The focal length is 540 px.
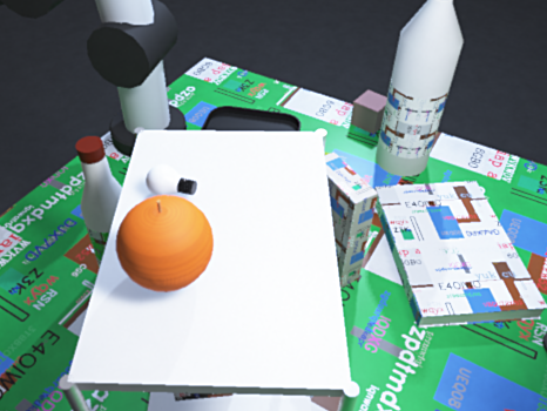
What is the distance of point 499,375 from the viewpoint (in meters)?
0.67

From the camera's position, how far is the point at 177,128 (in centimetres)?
93.7

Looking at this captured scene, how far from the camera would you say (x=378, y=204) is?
844 millimetres

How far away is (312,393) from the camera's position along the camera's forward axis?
35.6 cm

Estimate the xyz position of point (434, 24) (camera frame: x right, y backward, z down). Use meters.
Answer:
(0.221, -0.741, -0.249)

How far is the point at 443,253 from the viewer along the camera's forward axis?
765 mm

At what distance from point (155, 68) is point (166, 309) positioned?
56.0cm

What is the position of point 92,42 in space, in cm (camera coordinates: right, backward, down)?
(-27.5, -79.1, -24.6)

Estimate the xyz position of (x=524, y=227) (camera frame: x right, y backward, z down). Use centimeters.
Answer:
(38.2, -84.0, 3.3)

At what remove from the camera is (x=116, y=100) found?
7.752ft

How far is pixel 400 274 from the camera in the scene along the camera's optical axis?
2.495 feet

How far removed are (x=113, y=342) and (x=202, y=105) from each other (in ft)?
2.44

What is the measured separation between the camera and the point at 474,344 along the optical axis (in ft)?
2.28

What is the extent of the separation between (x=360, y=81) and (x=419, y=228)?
183.3 cm

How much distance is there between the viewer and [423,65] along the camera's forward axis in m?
0.77

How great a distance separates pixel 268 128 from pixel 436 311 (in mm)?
463

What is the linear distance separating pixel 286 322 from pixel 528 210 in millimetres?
626
